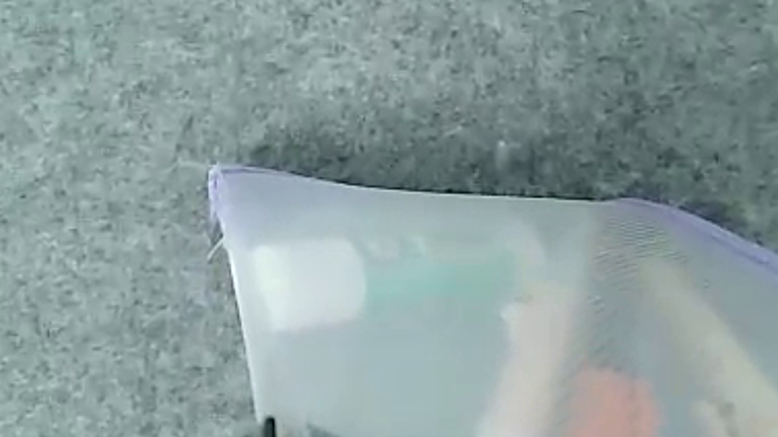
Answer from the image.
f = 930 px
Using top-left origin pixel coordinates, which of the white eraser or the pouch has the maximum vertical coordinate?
the pouch
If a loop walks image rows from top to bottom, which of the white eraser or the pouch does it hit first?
the white eraser
